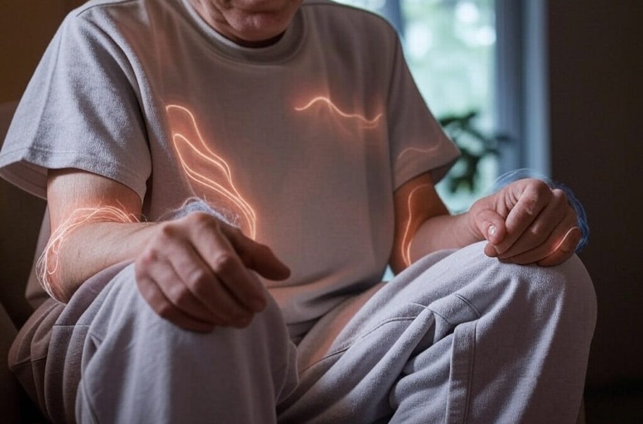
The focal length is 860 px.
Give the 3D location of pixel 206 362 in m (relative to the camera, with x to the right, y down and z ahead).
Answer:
(-0.09, 0.12, 0.70)

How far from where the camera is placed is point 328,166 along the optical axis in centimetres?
124

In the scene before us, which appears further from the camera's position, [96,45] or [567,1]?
[567,1]

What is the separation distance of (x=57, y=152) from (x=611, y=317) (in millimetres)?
1530

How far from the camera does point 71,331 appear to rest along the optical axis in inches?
34.3

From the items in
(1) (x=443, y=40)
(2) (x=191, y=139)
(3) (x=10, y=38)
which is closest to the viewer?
(2) (x=191, y=139)

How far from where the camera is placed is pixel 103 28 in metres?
1.10

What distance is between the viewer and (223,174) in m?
1.16

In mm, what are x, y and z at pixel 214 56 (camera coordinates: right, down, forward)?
(-148, -215, 1185)

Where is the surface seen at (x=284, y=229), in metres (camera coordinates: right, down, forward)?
(-0.05, 0.02, 1.18)

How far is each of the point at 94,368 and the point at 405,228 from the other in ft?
2.30

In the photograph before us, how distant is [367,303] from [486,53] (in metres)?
1.72

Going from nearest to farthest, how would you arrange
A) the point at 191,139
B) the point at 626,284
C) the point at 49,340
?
the point at 49,340 < the point at 191,139 < the point at 626,284

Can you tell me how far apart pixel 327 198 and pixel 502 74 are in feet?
4.81

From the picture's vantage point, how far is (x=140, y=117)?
1.10m

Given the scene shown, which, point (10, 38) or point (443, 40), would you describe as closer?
point (10, 38)

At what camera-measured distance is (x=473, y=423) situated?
0.90 meters

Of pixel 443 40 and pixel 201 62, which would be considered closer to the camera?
pixel 201 62

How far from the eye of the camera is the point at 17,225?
1.31m

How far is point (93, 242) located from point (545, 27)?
1.59 m

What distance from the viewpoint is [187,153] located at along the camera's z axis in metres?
1.13

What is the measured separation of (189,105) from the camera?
1.15 m

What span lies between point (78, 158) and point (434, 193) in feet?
1.89
